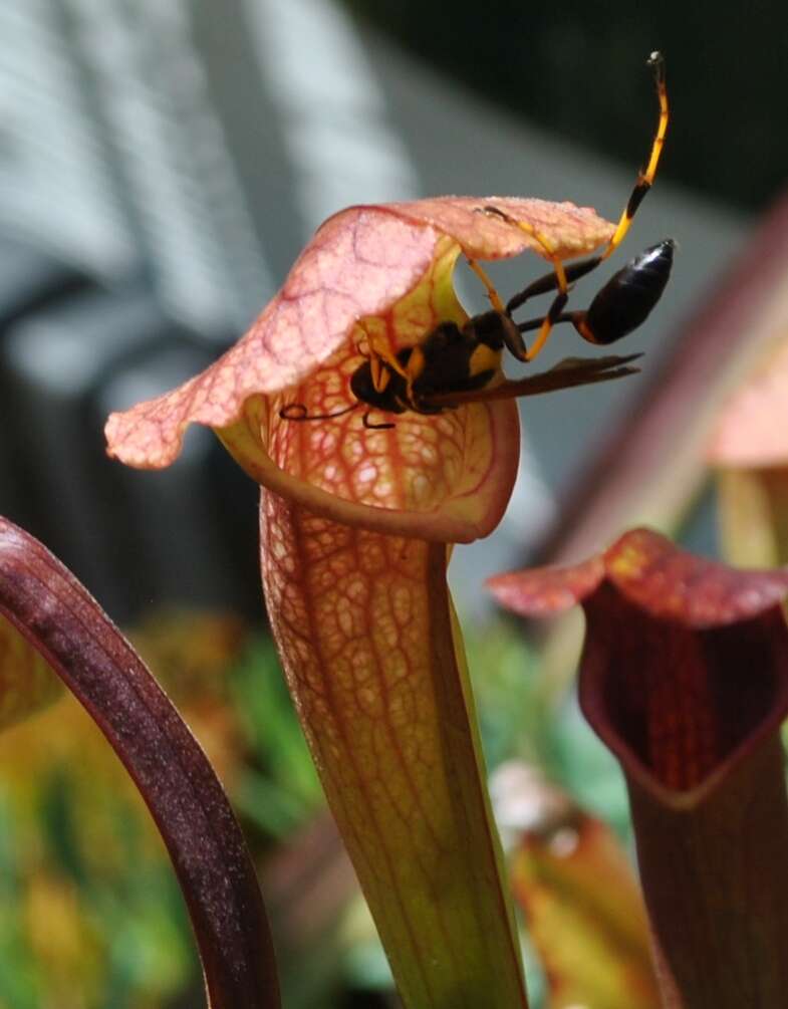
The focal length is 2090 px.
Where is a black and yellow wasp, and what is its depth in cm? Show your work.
Pixel: (495, 328)
Endpoints: (285, 419), (670, 240)
Span in pixels = sqrt((670 - 285)**2 + (419 - 240)**2) = 425 px
True span ~ 4.3 cm
Distance from the camera = focal length * true span / span in pixels = 2090 * 4.3 / 425 = 21.1 cm
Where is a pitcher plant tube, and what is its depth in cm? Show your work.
Pixel: (391, 542)
Endpoints: (373, 209), (410, 1002)
Span in pixels = sqrt((410 - 373)**2 + (1002 - 209)**2) = 794 px
True span ~ 8.3 cm
Distance from the camera = focal length * true span / span in pixels = 2090 * 8.3 / 794 = 21.8 cm
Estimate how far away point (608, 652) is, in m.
0.231
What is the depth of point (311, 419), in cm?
21.7
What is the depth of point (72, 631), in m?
0.206
